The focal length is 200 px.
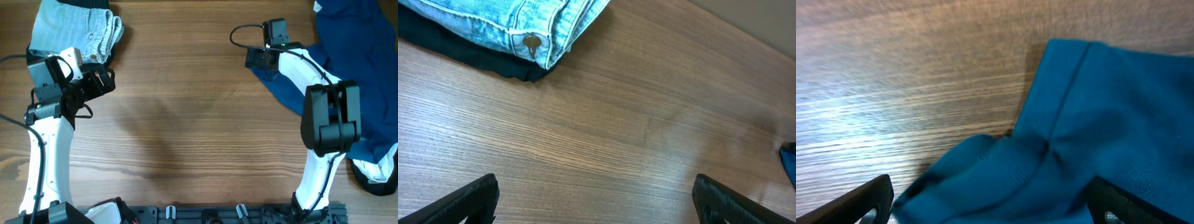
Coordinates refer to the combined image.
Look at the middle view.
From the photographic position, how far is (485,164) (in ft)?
0.751

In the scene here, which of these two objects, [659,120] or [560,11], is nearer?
[560,11]

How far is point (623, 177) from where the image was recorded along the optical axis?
283mm

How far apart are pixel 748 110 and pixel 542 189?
0.428m

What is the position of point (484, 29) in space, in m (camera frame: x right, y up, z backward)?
(-0.110, 0.081, -0.194)

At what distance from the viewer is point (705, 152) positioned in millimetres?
347

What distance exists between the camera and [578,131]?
27.7cm

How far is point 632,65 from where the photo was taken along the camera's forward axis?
335mm

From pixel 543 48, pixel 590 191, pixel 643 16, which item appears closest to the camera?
pixel 543 48

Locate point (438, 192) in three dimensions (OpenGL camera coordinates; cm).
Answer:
(-16.6, -8.3, -20.8)

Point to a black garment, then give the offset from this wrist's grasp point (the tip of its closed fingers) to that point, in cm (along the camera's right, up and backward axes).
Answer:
(466, 50), offset (-14.4, 10.2, -12.6)

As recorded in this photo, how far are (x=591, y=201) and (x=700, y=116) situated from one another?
24.4 cm

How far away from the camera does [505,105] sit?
0.251 meters

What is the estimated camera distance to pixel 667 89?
0.349 m

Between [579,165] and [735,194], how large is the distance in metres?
0.211

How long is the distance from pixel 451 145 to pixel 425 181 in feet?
0.134

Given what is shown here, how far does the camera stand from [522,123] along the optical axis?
0.832ft

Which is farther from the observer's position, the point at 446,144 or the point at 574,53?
the point at 574,53
